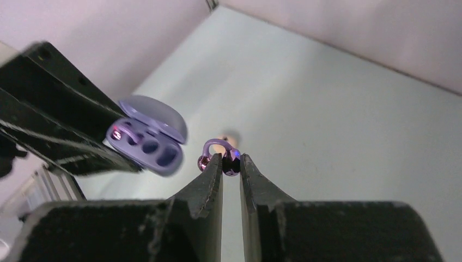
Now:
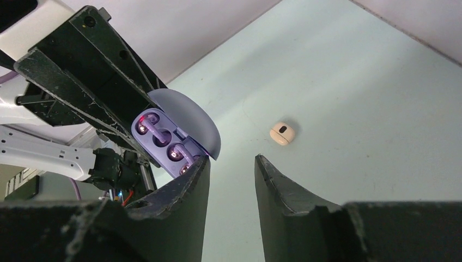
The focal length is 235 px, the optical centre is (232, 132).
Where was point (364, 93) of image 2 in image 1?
[287, 91]
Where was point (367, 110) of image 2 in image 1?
[293, 105]
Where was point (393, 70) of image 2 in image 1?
[305, 68]
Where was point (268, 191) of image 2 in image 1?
on the gripper
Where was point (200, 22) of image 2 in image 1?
[123, 56]
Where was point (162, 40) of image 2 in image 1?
hidden
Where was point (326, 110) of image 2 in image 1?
[259, 113]
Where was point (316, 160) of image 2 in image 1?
[261, 161]
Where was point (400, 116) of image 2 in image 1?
[320, 104]
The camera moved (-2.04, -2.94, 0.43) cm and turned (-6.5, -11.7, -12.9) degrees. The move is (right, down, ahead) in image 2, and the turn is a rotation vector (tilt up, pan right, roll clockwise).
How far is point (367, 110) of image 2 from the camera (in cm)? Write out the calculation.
Same point in image 1: (293, 105)
Lens distortion: small
Corrected for the turn = (293, 105) rotated by (6.5, 11.7, 12.9) degrees = (357, 96)
Parallax in y = 96 - 110 = -14 px
Pixels from centre = 96 - 132 = -36 px
Depth = (focal length · move down - pixels from centre · move ahead) / parallax = (235 · (-2.94) - (-36) · 0.43) / (-14) = (-690.9 - (-15.48)) / (-14) = -675.42 / (-14) = 48.2 cm
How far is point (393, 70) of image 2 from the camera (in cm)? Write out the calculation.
Same point in image 1: (305, 68)
Lens distortion: small
Corrected for the turn = (305, 68) rotated by (6.5, 11.7, 12.9) degrees = (384, 57)
Parallax in y = 57 - 70 = -13 px
Pixels from centre = 57 - 132 = -75 px
Depth = (focal length · move down - pixels from centre · move ahead) / parallax = (235 · (-2.94) - (-75) · 0.43) / (-13) = (-690.9 - (-32.25)) / (-13) = -658.65 / (-13) = 50.7 cm
